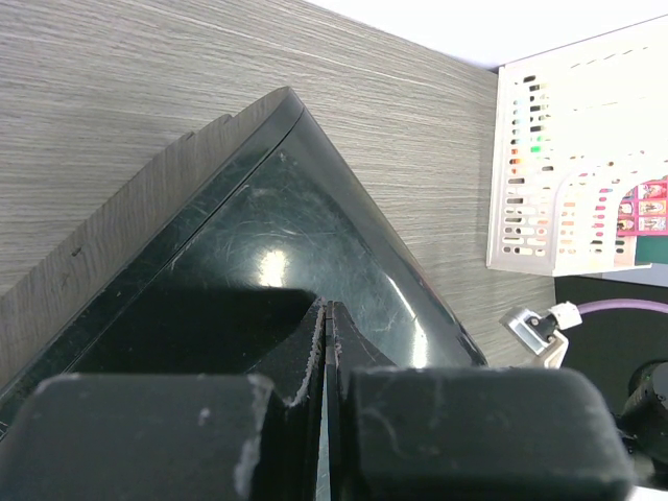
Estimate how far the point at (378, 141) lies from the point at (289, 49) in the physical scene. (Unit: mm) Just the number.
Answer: 118
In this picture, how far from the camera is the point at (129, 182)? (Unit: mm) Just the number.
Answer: 262
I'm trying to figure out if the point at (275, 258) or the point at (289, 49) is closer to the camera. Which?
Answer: point at (275, 258)
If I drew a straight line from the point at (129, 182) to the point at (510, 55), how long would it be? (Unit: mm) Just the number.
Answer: 434
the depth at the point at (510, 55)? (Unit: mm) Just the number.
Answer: 469
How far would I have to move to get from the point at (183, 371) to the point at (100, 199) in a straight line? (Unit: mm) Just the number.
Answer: 190
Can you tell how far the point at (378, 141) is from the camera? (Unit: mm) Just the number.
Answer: 400
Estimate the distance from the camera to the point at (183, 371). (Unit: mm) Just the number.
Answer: 126
